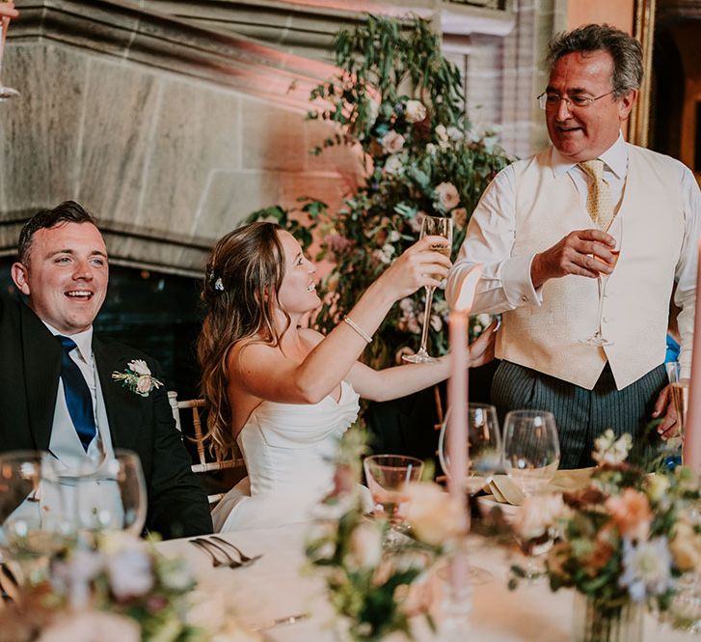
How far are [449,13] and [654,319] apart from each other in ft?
7.26

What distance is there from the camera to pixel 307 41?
12.7 ft

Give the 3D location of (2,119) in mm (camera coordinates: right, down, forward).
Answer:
(-1265, -732, 3418)

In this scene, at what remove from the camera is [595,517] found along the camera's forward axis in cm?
102

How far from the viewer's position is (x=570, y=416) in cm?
225

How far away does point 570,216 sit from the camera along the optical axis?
2250 mm

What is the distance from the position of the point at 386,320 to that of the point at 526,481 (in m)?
2.18

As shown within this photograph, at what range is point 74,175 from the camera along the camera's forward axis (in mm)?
3553

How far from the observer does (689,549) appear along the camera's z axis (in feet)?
3.29

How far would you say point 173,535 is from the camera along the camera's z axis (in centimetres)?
207

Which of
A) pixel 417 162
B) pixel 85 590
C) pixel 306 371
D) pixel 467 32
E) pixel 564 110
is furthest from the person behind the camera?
pixel 467 32

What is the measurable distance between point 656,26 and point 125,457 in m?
3.95

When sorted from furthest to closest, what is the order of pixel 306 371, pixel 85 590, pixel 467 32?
pixel 467 32 > pixel 306 371 > pixel 85 590

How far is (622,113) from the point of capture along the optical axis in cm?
229

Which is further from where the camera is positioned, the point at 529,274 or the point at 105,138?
the point at 105,138

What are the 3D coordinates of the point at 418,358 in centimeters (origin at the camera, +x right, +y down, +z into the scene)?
(15, 8, 202)

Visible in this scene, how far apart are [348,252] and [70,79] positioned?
3.98ft

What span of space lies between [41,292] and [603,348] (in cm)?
130

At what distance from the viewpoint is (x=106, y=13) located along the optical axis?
3.44 meters

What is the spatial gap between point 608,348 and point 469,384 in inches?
34.9

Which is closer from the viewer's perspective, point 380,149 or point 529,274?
point 529,274

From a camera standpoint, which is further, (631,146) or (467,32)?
(467,32)

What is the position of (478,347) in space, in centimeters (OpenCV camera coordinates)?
(33, 7, 240)
